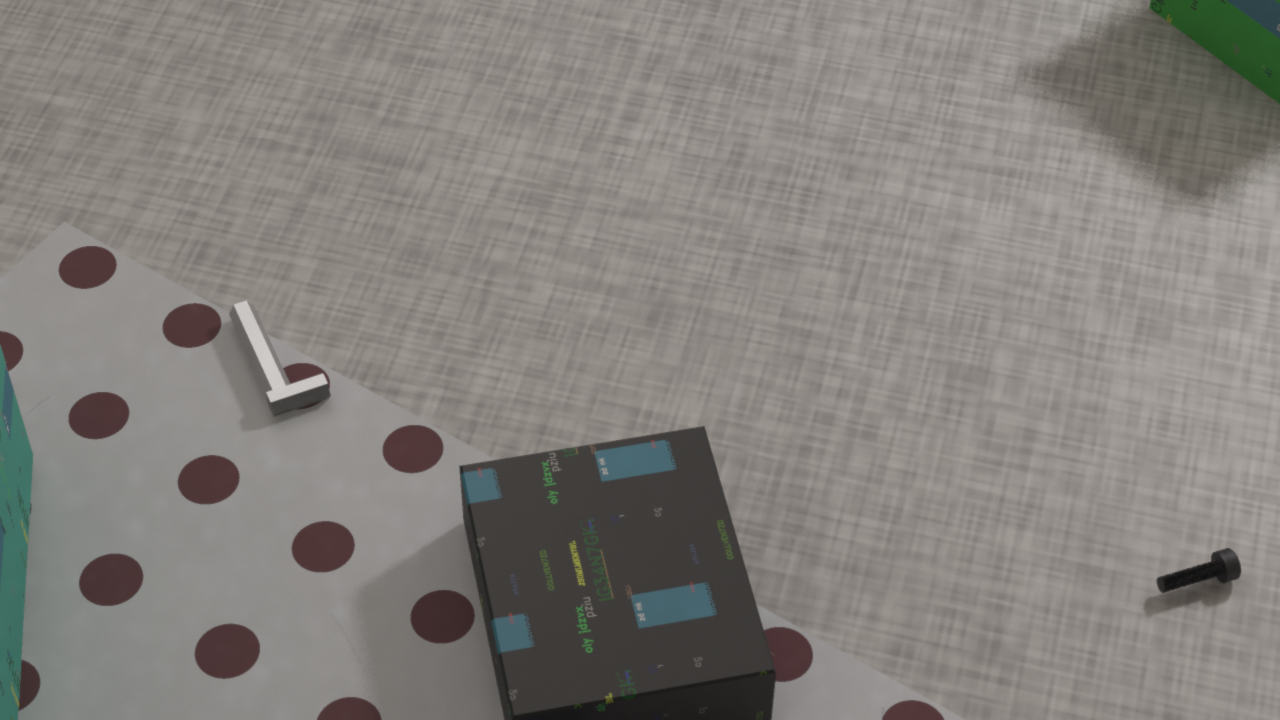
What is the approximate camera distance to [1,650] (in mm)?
661

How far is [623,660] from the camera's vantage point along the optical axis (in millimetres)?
659

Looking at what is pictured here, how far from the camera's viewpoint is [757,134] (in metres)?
0.826

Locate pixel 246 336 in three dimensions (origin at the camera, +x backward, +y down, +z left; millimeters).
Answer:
(-758, -7, 122)

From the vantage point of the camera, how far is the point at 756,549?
0.718 metres

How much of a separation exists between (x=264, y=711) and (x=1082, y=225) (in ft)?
1.023

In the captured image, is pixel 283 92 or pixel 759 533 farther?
pixel 283 92

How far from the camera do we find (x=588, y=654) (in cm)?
66.0

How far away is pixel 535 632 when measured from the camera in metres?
0.664

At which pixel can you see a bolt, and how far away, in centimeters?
(1216, 567), 70.7 centimeters

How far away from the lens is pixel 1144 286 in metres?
0.785

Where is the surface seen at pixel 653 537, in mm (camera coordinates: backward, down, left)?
(-684, 50, -4)

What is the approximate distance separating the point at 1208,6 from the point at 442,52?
26.5 cm

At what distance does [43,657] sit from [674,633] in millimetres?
180

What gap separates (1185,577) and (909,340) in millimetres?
119

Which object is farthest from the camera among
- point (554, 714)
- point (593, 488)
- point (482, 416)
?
point (482, 416)

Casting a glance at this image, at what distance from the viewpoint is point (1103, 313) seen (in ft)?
2.550

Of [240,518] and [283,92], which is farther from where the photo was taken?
[283,92]
